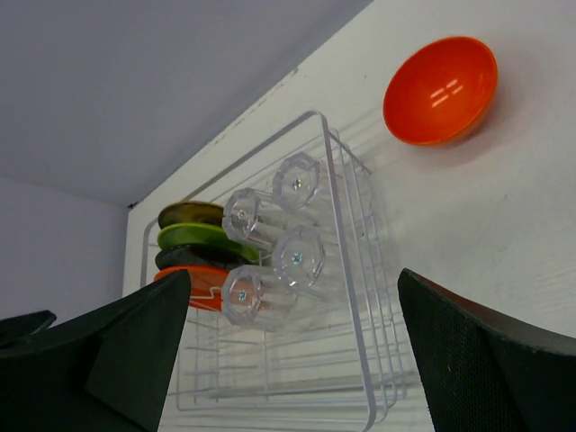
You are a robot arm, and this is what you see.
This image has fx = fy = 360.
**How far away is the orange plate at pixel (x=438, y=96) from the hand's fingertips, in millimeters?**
316 millimeters

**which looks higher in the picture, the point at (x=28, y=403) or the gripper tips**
the gripper tips

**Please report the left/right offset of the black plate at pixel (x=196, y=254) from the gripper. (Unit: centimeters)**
13.0 centimeters left

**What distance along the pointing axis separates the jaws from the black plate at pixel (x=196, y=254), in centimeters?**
18.5 centimeters

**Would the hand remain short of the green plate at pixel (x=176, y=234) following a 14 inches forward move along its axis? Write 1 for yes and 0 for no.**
0

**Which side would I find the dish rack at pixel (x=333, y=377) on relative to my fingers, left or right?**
right

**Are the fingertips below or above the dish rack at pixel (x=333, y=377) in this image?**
above

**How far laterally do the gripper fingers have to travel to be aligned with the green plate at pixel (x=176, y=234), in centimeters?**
16.0 centimeters left

